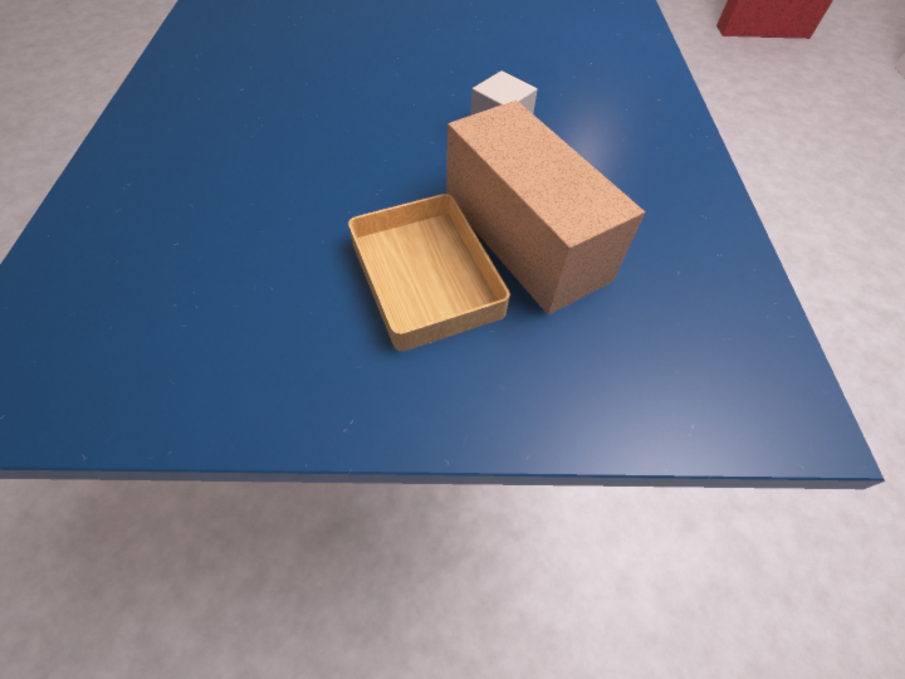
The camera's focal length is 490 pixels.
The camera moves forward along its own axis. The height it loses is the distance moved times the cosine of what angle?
Approx. 33°.

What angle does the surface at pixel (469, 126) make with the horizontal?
Approx. 0°.

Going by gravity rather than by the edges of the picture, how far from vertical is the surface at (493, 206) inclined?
Approx. 0°.

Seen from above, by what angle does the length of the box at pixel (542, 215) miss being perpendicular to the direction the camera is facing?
Approx. 59°.

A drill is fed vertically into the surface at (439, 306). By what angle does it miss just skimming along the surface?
Approx. 90°.

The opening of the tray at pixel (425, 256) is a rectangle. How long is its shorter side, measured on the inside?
Approx. 120mm.

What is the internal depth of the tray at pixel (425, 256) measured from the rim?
Approx. 29mm.

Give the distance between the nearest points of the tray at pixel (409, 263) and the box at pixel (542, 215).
Approx. 12mm.

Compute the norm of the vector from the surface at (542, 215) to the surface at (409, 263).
Approx. 167mm.

